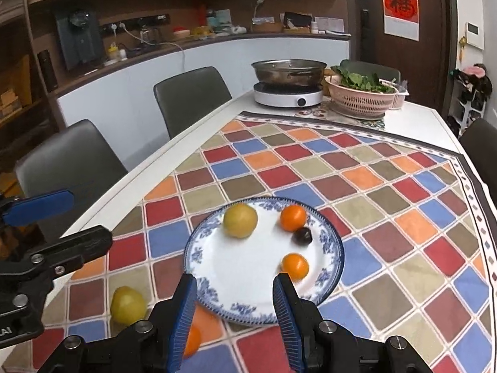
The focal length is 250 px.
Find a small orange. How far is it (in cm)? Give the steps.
Position in the image: (294, 215)
Endpoints: (280, 223), (306, 211)
Apparent size = √((306 − 280)² + (223 − 211)²) = 29 px
Physical size ≈ 4.0 cm
Depth = focal length × physical size ÷ apparent size = 250 × 4.0 ÷ 29 = 34.5 cm
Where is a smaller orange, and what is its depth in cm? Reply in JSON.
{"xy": [194, 340], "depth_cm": 23.0}
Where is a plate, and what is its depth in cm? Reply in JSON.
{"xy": [234, 271], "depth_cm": 31.5}
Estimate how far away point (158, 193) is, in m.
0.471
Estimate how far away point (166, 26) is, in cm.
139.2
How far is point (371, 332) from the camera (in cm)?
22.6
